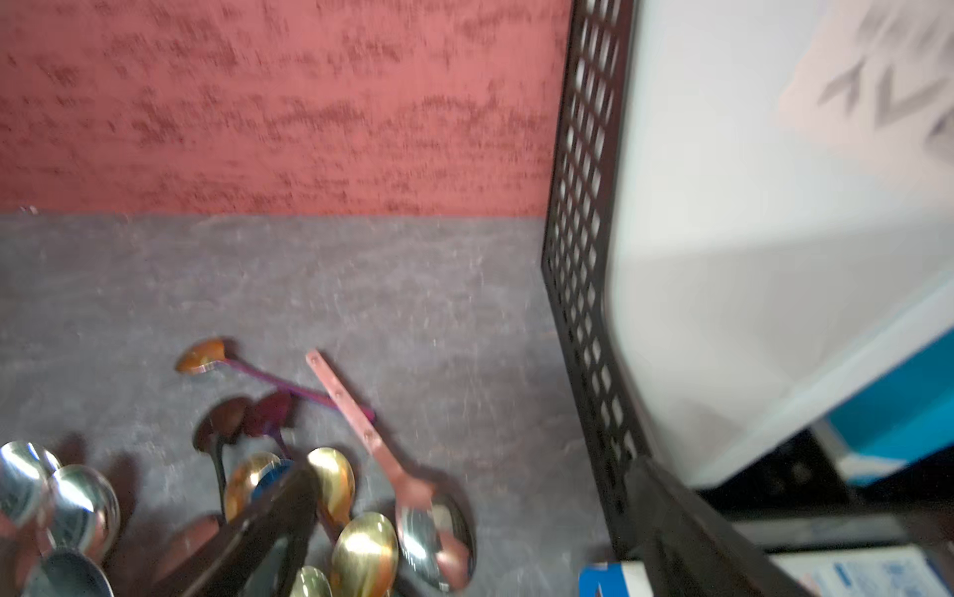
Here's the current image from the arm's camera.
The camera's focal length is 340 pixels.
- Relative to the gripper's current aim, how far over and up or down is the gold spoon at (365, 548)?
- Left 0.064m, down 0.131m.
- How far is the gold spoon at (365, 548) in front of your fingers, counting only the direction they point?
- 0.054m.
